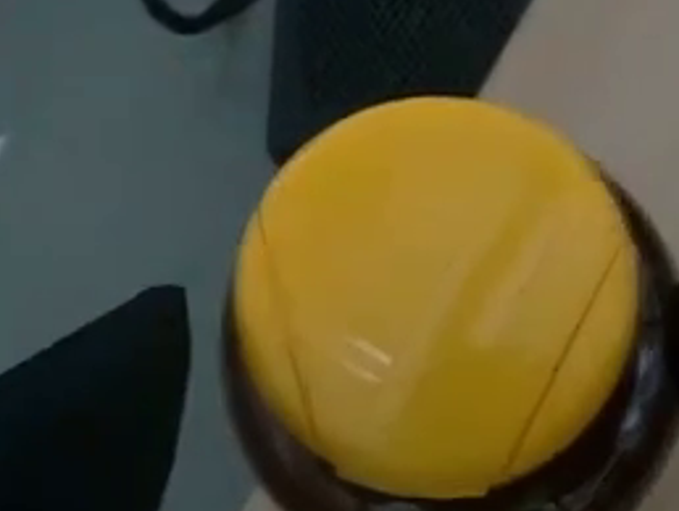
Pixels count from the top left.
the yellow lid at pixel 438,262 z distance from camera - 8.2 cm
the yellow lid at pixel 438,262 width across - 4.0 cm
